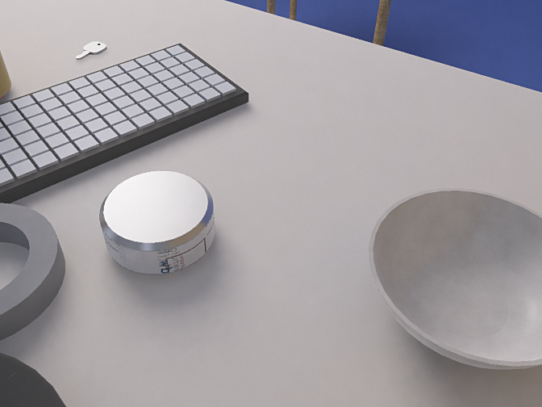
the bowl at <483, 279> depth (from camera) ... 16.1 inches.
more distant of the can at <158, 222> / the key at <92, 49> ... The key.
the surface at <59, 22> farther than the surface at <406, 321> by ... 14.3 inches.
dist the surface at <5, 178> to the bowl at <483, 279> ... 15.4 inches.
